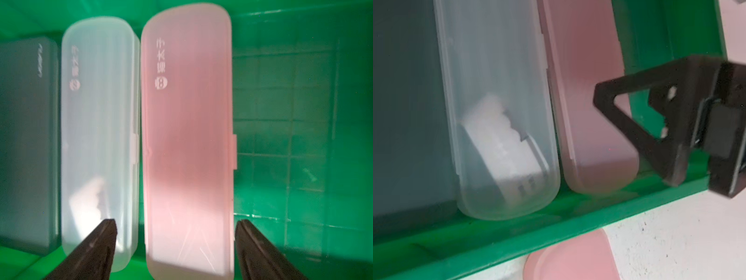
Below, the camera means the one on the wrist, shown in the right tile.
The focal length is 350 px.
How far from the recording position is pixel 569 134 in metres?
0.273

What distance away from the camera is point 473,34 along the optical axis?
23.3cm

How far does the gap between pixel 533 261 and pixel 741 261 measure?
319mm

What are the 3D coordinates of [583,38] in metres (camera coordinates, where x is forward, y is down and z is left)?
(0.292, -0.079, -0.021)

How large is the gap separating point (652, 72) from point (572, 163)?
0.097m

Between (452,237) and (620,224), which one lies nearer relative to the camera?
(452,237)

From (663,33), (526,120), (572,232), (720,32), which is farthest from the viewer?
(663,33)

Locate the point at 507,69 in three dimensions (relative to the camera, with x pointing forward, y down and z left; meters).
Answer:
(0.247, -0.046, 0.034)

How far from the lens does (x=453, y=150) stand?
0.706ft

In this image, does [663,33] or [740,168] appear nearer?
[740,168]

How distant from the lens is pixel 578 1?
0.294 metres

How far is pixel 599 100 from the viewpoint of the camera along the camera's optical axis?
0.773 feet

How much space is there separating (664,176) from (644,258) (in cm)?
16.3

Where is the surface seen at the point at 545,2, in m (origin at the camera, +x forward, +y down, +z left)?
(0.273, -0.099, 0.009)

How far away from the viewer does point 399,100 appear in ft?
0.654

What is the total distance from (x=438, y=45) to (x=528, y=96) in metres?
0.068

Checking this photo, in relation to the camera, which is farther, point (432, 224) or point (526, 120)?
point (526, 120)

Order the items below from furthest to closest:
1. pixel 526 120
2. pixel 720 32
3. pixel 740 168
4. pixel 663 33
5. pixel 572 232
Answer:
pixel 663 33
pixel 720 32
pixel 526 120
pixel 572 232
pixel 740 168

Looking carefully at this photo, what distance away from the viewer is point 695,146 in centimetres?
19.5

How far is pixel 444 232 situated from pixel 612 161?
148mm

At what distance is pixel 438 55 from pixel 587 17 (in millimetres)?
136

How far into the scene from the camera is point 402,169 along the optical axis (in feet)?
0.642

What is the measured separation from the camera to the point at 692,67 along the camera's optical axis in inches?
7.17
